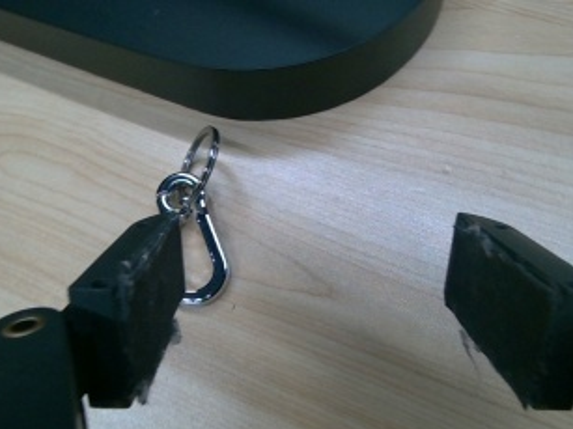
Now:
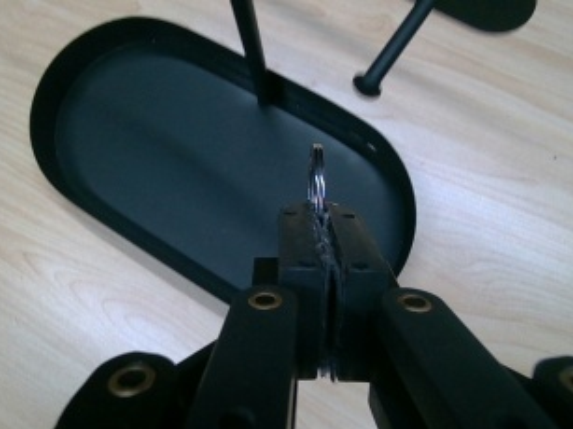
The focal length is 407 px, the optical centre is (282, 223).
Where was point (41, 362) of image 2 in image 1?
out of view
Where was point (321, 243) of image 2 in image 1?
on the gripper
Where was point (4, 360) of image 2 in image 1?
out of view
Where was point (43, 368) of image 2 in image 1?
out of view
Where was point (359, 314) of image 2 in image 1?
on the gripper
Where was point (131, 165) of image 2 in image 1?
out of view
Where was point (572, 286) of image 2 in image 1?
out of view
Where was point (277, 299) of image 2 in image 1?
on the gripper
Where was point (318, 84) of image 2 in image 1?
out of view
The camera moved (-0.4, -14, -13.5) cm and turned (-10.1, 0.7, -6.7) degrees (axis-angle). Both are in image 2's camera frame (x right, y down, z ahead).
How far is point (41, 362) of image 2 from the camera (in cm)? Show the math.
In image 1: out of view, so can't triangulate
Depth by eye ≈ 29.5 cm
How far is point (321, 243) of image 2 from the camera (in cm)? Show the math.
In image 1: it moves with the camera, so can't triangulate
Depth by eye ≈ 9.3 cm
